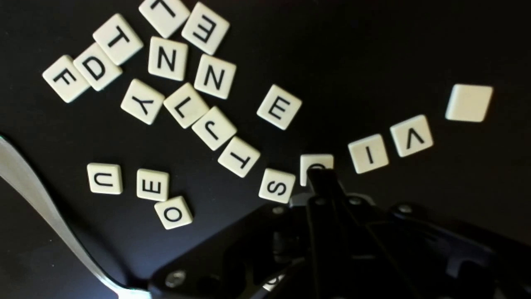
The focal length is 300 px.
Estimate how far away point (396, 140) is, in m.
0.171
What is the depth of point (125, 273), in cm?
21.3
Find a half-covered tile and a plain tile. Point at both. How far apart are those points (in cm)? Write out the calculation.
Half-covered tile: pixel (316, 160), depth ≈ 17.7 cm
Plain tile: pixel (469, 103), depth ≈ 16.2 cm
Gap across the image ≈ 8.5 cm
Depth gap = 17.7 − 16.2 = 1.5 cm
Distance = √(gap across the image² + depth gap²) = √(8.5² + 1.5²) = 8.6 cm
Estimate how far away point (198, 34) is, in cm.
15.6
